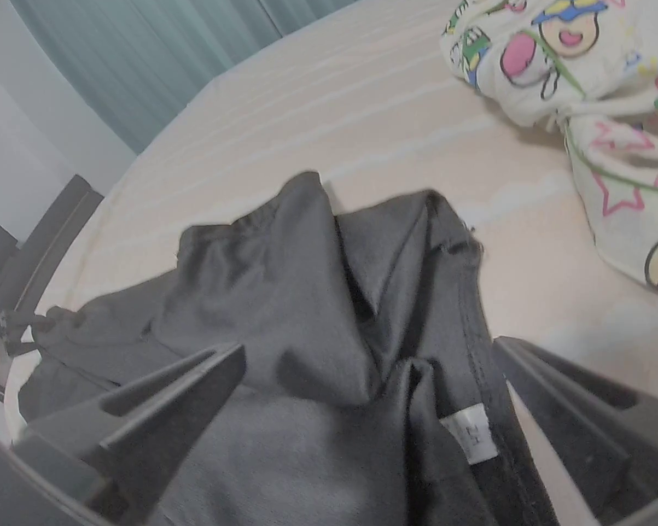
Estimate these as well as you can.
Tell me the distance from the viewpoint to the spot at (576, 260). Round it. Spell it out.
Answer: Ten centimetres
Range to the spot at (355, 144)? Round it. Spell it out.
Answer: Twenty-three centimetres
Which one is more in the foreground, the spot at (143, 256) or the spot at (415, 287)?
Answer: The spot at (415, 287)
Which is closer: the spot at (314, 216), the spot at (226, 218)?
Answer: The spot at (314, 216)
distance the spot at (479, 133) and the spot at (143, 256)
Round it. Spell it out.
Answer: Thirty-seven centimetres
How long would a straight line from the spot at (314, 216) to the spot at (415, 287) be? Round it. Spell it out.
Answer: Eight centimetres
